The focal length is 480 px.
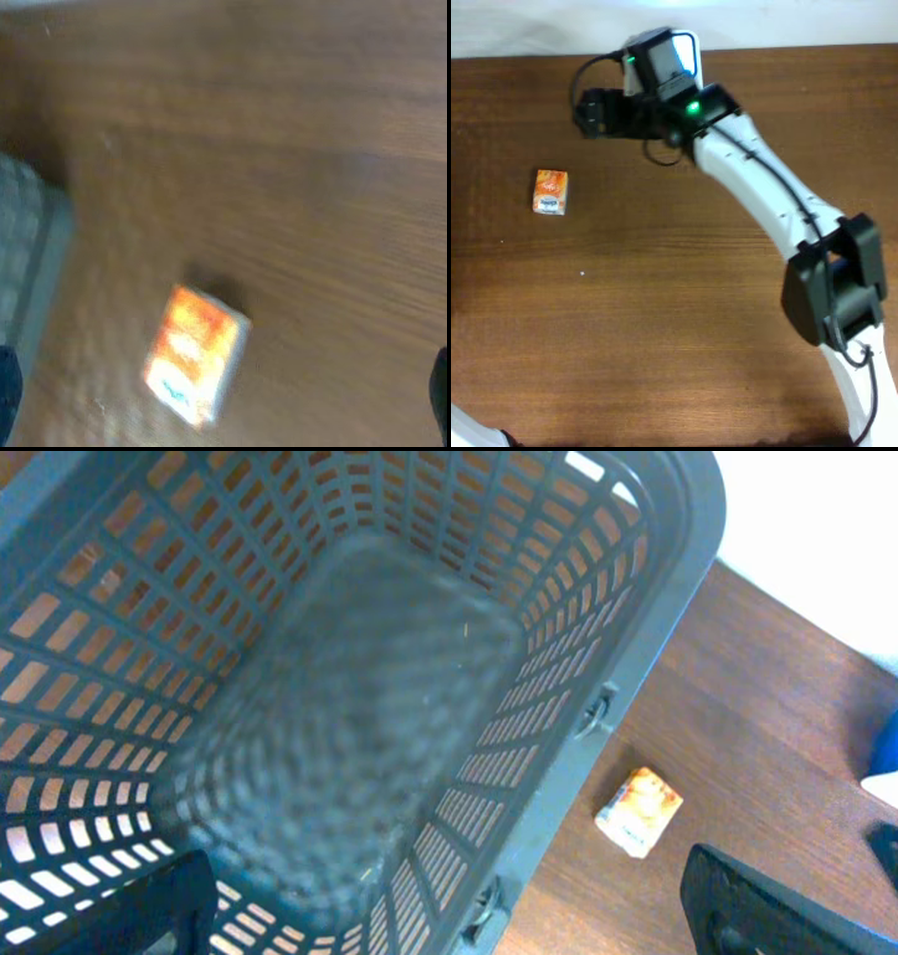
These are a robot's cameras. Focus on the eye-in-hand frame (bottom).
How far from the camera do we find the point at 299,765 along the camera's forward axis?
1.505ft

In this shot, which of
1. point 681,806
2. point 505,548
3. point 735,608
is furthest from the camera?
point 735,608

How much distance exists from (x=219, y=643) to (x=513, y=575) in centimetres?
27.2

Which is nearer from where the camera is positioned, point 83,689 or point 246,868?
point 83,689

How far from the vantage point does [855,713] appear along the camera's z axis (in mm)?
528

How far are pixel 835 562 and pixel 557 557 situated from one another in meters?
0.329

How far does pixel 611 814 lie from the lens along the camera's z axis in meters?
0.472

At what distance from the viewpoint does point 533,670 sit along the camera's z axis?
0.393m

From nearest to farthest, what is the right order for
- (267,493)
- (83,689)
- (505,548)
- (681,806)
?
(83,689)
(267,493)
(505,548)
(681,806)

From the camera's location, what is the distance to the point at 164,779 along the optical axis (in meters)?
0.447

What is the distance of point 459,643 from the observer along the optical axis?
48.8cm

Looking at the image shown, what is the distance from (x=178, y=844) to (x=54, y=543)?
0.302 m

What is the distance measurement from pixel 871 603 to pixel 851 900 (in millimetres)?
314

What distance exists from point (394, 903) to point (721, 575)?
1.670ft

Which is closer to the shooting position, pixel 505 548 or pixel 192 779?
pixel 505 548

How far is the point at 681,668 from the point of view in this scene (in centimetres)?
52.7

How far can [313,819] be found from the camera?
0.451 meters

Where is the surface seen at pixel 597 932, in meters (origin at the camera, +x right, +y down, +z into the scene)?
(0.149, 0.229, 0.467)

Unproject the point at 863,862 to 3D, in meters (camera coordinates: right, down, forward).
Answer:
(0.446, 0.172, 0.498)

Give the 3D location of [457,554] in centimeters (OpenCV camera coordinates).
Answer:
(0.9, -14.5, 46.6)

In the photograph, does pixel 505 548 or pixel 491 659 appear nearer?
pixel 505 548

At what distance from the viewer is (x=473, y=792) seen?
332 millimetres

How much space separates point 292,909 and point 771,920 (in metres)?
0.445
